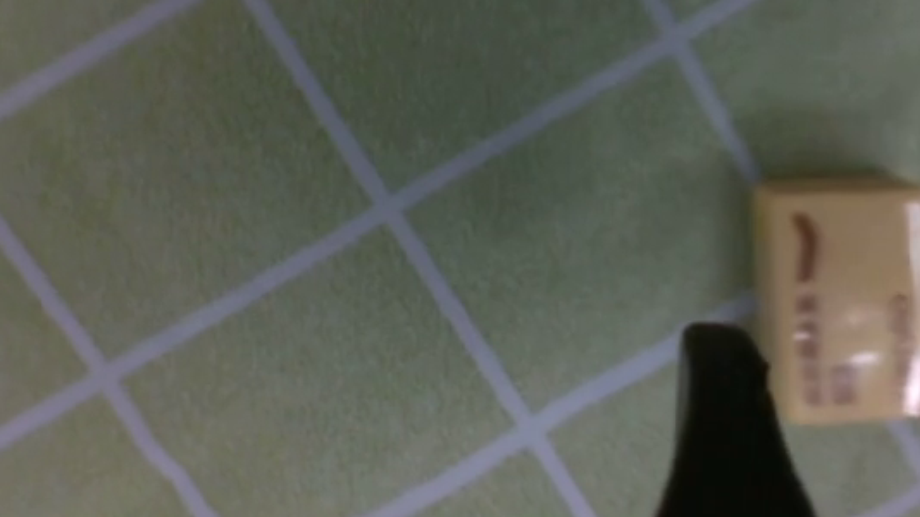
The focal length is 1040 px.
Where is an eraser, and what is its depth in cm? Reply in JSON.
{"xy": [841, 243], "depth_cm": 15.1}
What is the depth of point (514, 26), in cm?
15.5
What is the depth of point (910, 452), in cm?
16.9
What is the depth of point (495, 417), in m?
0.164
